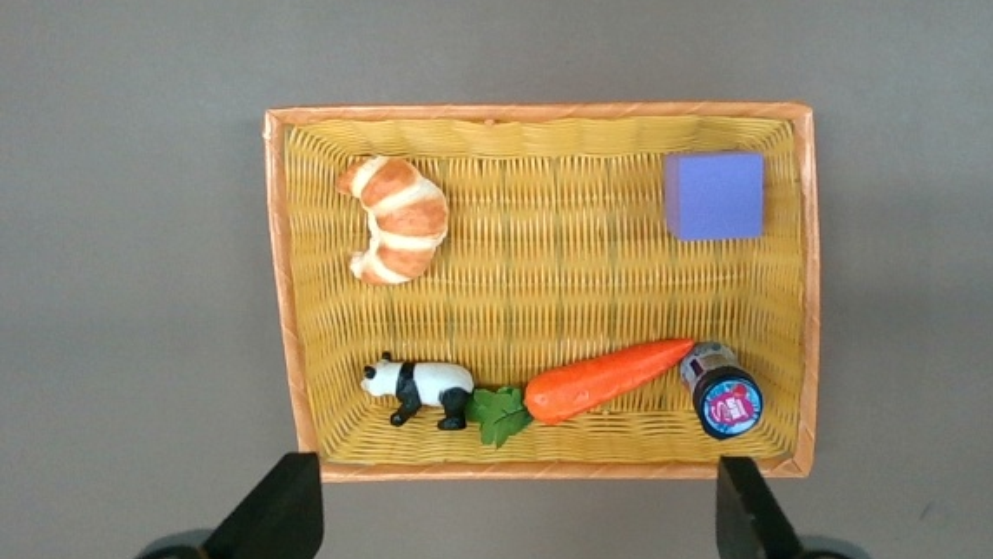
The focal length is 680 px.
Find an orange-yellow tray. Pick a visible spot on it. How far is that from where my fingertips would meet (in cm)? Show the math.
Where the fingertips would meet: pixel (518, 496), depth ≈ 16.4 cm
Orange-yellow tray: pixel (556, 254), depth ≈ 55.2 cm
Ahead = object depth - fingertip depth = 55.2 - 16.4 = 38.8 cm
Right of the fingertips ≈ 0.6 cm
Down from the fingertips ≈ -5.2 cm
Distance = √(ahead² + right² + down²) = √(38.8² + 0.6² + (-5.2)²) = 39.2 cm
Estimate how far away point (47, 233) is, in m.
0.552
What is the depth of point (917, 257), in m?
0.560
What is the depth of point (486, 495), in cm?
58.5
